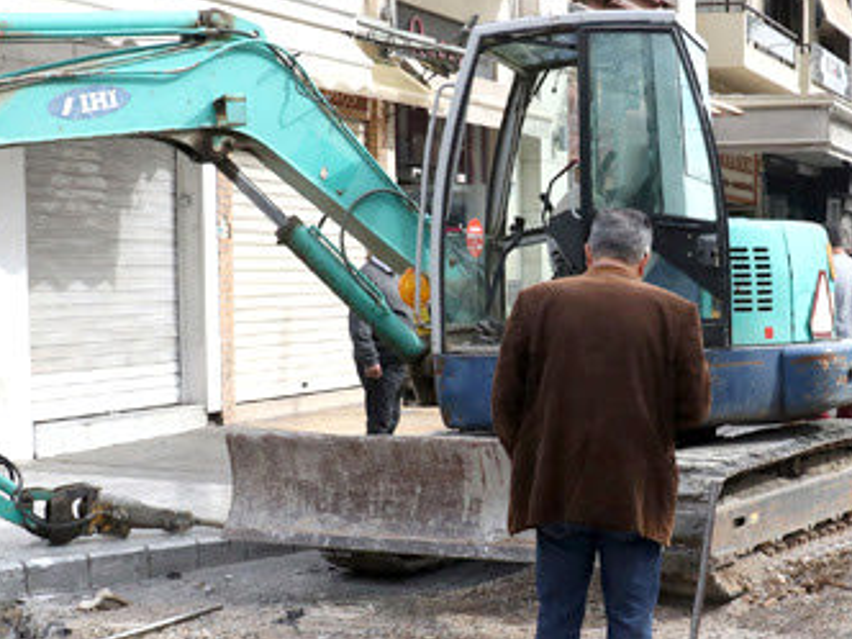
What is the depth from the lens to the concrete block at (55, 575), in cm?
778.1
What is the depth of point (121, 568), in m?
8.06
